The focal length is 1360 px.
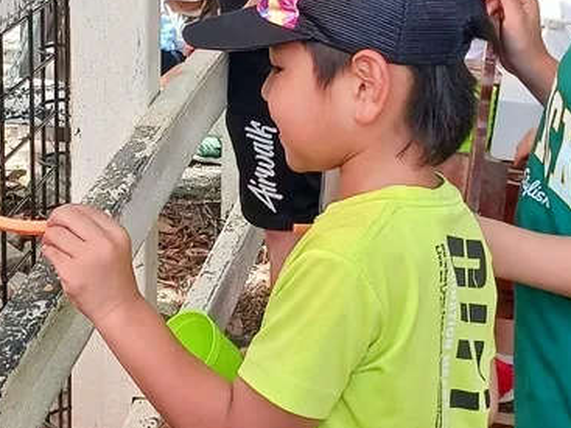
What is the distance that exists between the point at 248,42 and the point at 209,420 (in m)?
0.45

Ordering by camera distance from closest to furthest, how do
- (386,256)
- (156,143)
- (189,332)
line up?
(386,256) < (189,332) < (156,143)

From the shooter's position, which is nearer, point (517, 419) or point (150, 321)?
point (150, 321)

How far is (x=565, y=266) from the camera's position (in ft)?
6.11

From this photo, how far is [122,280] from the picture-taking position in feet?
5.20

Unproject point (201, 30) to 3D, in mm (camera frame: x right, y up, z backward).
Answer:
(-108, 236, -1743)

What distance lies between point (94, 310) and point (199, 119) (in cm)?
142

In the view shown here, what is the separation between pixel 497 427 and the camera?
2.99 metres

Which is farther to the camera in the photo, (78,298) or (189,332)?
(189,332)

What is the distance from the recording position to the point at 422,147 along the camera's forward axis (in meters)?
1.65

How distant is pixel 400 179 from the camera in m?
1.65

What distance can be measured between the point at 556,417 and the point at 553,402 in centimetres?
2

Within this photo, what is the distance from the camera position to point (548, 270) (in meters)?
1.88

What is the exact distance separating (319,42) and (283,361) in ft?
1.26

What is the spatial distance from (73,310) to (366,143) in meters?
0.50

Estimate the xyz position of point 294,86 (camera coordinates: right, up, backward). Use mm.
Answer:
(11, 155, -1653)

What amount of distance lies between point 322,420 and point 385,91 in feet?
1.28

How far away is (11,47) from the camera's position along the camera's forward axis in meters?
6.57

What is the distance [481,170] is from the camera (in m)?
3.30

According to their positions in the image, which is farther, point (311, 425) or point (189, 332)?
point (189, 332)

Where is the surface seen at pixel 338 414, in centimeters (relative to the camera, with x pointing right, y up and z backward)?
(6, -23, -160)

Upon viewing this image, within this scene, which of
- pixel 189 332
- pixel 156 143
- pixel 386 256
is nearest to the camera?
pixel 386 256

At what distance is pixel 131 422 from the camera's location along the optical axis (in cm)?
268
